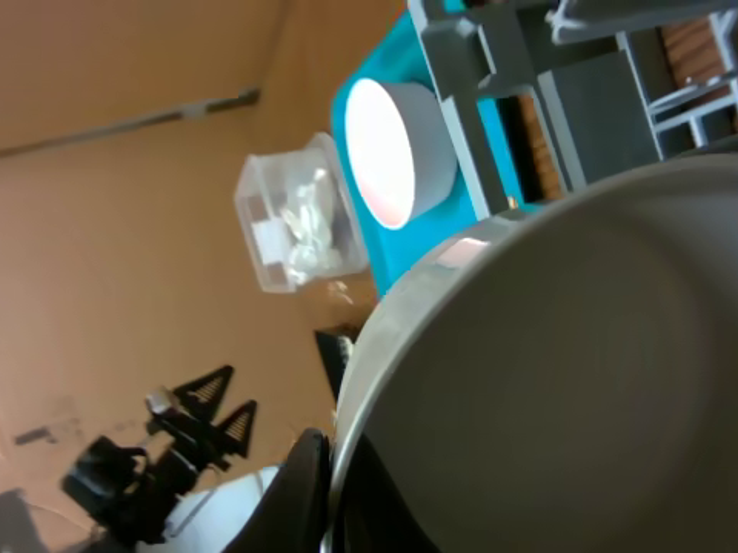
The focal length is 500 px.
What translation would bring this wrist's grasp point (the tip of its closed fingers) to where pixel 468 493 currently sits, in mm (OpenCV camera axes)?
(34, 25, 44)

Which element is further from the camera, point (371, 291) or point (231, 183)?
point (231, 183)

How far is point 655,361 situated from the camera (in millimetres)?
141

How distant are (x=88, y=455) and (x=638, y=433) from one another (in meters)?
0.594

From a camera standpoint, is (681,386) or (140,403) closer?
(681,386)

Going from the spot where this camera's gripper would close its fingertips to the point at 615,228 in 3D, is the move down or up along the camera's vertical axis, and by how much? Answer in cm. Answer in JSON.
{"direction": "up", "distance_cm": 4.6}

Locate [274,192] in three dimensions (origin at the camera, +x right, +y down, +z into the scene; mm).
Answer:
(-120, -106, 624)

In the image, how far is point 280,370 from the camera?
1153 millimetres

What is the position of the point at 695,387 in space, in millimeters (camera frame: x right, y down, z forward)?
(89, 30, 142)

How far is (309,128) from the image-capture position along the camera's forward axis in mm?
718

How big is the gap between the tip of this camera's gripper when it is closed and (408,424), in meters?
0.035

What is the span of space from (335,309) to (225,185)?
0.446 m

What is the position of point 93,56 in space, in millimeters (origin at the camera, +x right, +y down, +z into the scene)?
(-361, -289, 622)

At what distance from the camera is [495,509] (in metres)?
0.143

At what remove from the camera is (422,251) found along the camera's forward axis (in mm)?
486

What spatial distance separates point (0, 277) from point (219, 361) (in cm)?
47.8

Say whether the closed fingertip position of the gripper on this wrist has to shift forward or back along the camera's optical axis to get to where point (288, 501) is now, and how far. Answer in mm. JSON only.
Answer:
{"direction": "back", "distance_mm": 29}

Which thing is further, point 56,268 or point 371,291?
point 56,268

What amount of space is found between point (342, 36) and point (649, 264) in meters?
0.483

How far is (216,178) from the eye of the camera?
1.094m

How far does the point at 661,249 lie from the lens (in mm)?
125

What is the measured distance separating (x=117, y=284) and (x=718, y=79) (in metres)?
1.080

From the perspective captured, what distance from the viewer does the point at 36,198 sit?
970 millimetres

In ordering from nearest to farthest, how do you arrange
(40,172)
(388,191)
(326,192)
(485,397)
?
(485,397)
(388,191)
(326,192)
(40,172)

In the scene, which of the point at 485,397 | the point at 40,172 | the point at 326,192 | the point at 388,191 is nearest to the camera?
the point at 485,397

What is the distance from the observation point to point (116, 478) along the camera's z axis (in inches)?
21.95

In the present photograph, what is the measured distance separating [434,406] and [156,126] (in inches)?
43.00
